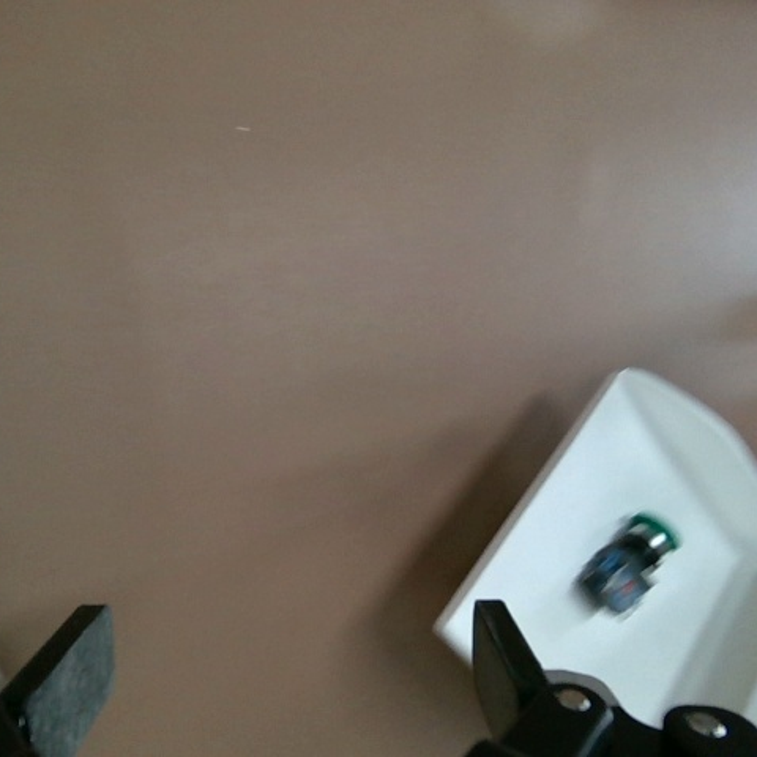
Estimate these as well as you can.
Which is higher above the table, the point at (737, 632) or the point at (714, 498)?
the point at (737, 632)
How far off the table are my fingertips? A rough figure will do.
approximately 265 mm
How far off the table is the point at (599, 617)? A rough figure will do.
approximately 36 mm
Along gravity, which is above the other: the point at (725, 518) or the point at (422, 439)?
the point at (725, 518)
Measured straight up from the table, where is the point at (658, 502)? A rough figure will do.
approximately 40 mm
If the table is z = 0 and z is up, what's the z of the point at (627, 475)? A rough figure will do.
approximately 38 mm
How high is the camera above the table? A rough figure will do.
approximately 418 mm
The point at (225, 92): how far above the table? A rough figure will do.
approximately 0 mm
